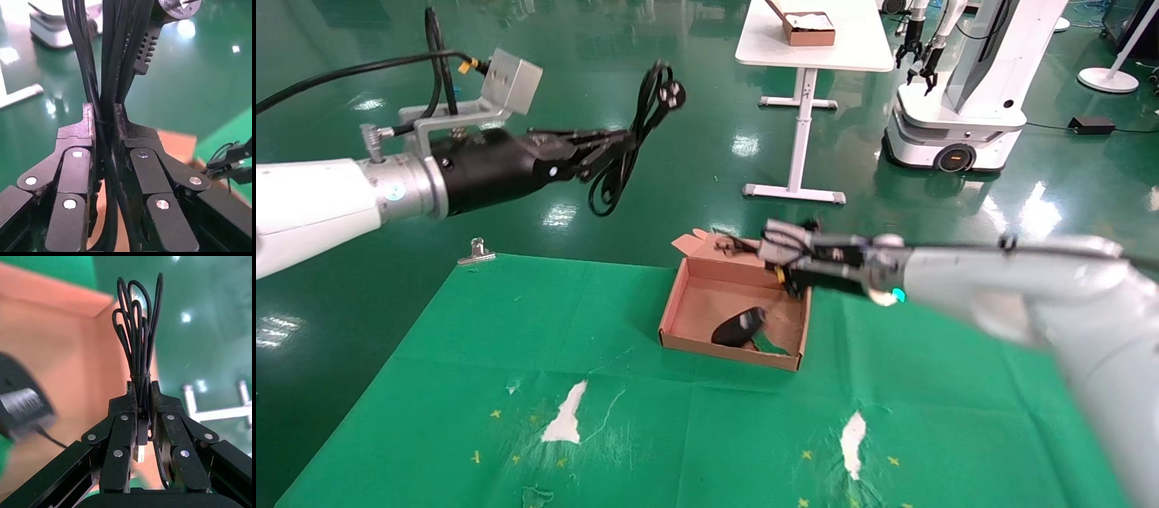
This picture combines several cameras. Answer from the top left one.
dist point (201, 116) to point (185, 56) (m) = 0.6
point (52, 57) camera range (m) = 2.2
point (47, 49) z-depth (m) = 2.2
camera-to-point (185, 56) distance (m) = 2.4
